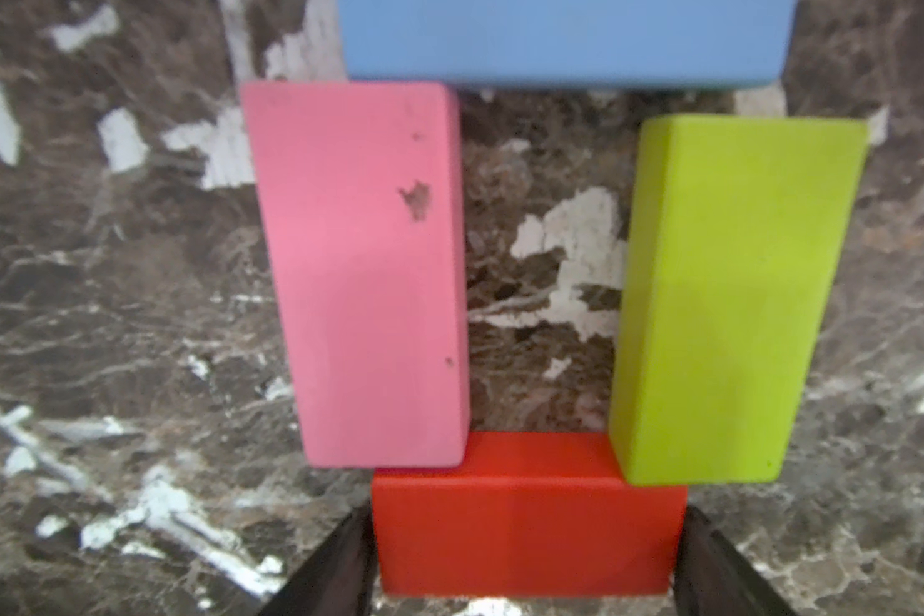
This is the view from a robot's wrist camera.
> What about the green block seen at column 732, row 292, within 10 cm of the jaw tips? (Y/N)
Y.
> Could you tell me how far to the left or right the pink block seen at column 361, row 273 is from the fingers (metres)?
From here, 0.026 m left.
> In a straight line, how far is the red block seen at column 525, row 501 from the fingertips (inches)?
Around 0.7 in to the red block seen at column 525, row 501.
